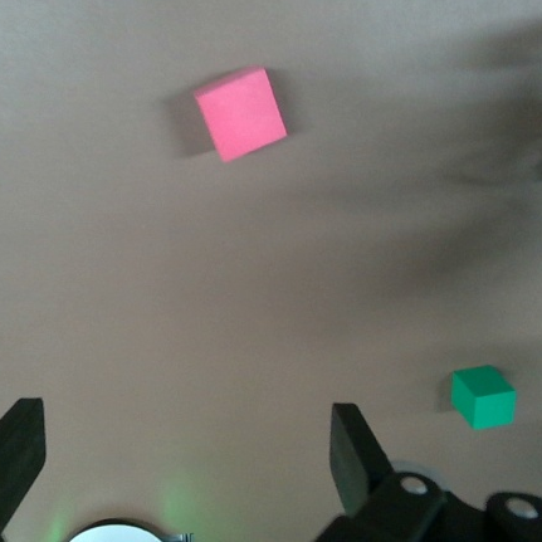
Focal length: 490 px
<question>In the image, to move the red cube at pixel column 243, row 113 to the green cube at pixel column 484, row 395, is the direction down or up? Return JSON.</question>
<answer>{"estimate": "down"}</answer>
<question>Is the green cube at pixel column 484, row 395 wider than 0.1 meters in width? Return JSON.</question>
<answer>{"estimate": false}</answer>
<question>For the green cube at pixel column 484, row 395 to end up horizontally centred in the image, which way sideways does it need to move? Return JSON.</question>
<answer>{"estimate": "left"}</answer>
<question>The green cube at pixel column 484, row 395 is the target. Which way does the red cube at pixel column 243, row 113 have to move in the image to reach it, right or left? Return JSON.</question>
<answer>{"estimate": "right"}</answer>
